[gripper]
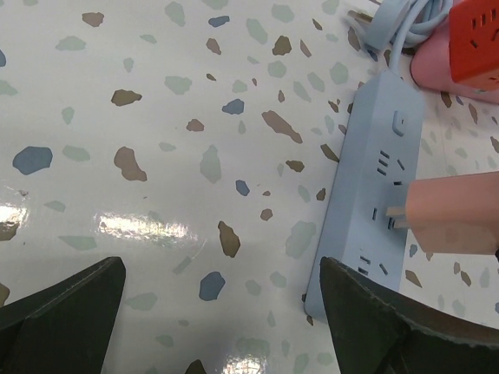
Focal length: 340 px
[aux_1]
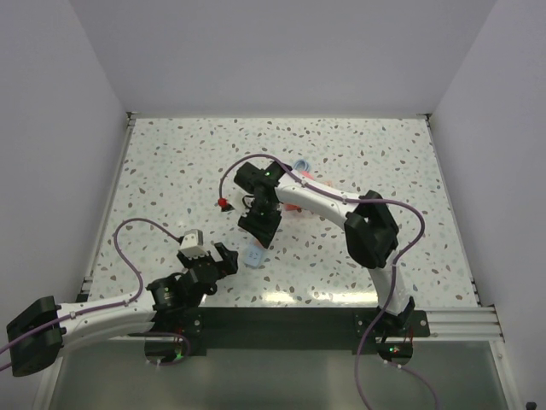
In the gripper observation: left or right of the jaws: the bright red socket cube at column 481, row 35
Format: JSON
{"result": "right"}
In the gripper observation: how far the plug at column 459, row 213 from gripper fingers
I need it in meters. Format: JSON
{"result_m": 0.111}
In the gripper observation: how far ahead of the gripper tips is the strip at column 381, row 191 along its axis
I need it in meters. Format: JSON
{"result_m": 0.060}
